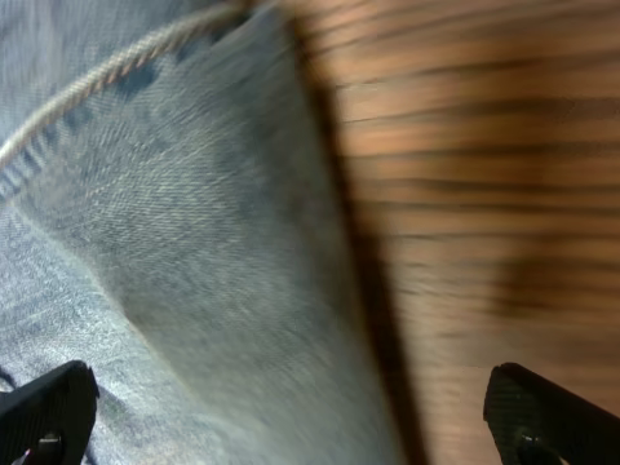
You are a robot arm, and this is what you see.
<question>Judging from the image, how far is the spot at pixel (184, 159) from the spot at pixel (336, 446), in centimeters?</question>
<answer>approx 10.5 cm</answer>
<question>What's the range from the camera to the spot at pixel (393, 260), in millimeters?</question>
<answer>113 mm, roughly.</answer>
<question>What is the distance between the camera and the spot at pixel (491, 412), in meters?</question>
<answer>I'd estimate 0.097 m.</answer>
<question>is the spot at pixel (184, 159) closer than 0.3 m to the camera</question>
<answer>yes</answer>
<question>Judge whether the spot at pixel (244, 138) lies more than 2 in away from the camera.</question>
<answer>yes</answer>
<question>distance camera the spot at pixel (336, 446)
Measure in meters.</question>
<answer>Around 0.141 m.</answer>
